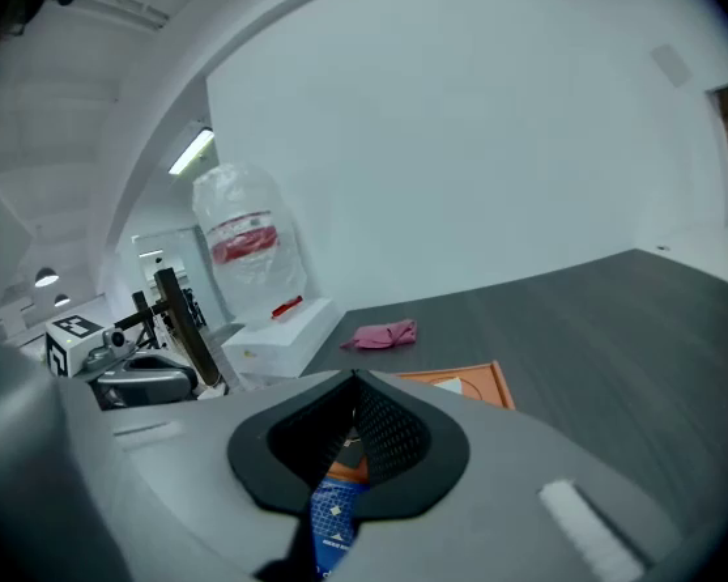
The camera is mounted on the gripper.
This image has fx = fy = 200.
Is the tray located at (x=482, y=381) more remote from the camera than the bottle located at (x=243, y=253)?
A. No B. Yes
A
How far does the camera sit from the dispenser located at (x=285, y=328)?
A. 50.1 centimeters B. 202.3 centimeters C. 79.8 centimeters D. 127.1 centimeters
A
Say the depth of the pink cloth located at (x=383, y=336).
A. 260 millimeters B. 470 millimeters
B
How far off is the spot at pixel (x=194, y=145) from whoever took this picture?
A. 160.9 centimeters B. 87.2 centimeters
A
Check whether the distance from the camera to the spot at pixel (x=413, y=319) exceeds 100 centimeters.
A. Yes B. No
B
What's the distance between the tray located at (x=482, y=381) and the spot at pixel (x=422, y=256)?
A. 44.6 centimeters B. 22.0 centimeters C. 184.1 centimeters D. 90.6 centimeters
A
